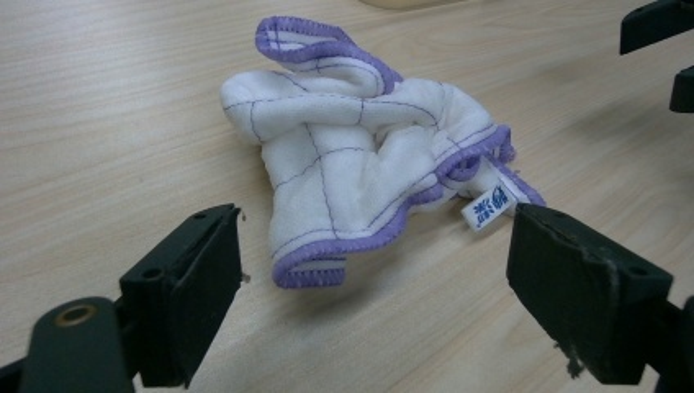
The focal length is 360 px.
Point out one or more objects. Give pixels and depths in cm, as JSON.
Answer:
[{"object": "cloth", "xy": [369, 154], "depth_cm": 14.1}]

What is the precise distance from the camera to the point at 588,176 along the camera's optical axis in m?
0.212

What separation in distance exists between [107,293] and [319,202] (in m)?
0.082

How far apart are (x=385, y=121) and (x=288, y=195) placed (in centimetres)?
5.0

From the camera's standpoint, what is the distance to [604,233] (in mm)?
186

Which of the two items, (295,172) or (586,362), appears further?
(295,172)

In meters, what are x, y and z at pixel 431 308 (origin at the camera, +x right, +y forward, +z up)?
(0.035, 0.144, -0.046)

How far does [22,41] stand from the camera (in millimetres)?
196

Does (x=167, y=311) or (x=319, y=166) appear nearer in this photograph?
(x=167, y=311)

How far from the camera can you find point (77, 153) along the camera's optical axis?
0.159m

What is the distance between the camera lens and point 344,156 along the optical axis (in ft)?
0.458

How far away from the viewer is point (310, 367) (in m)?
0.123

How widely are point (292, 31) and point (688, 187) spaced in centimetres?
25.7

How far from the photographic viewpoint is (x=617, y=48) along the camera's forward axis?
0.330 m

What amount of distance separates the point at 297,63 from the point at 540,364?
15.9 centimetres

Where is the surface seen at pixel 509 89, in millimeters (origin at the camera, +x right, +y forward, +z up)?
(119, 256, 77)

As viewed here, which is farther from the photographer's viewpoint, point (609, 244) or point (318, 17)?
point (318, 17)

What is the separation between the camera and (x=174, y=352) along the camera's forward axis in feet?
0.212
